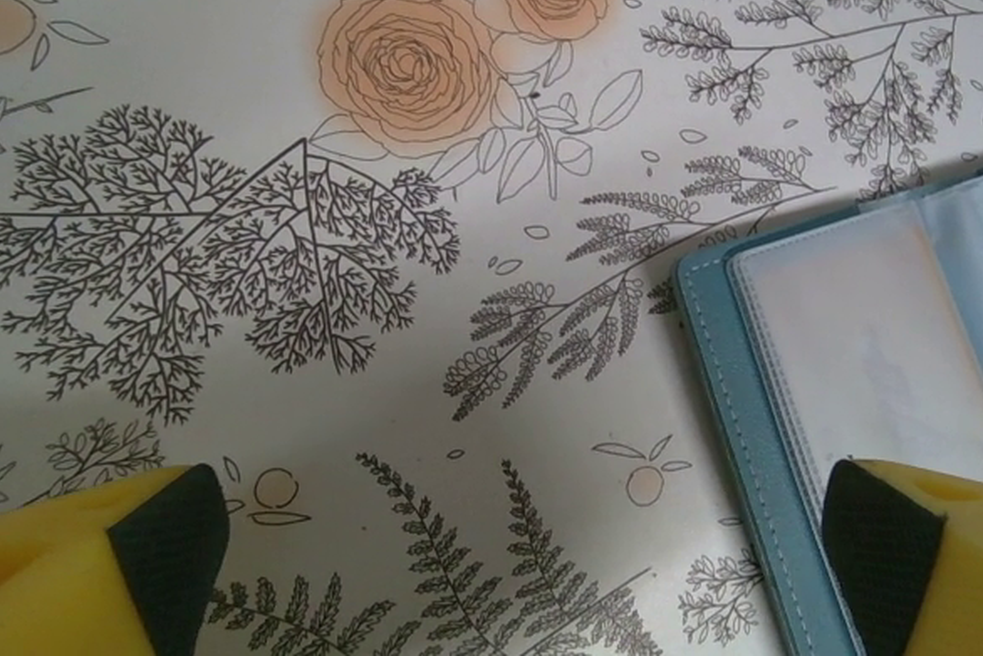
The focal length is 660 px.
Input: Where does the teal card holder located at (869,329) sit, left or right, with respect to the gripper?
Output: right
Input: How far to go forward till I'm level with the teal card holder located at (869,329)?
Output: around 5.6 centimetres
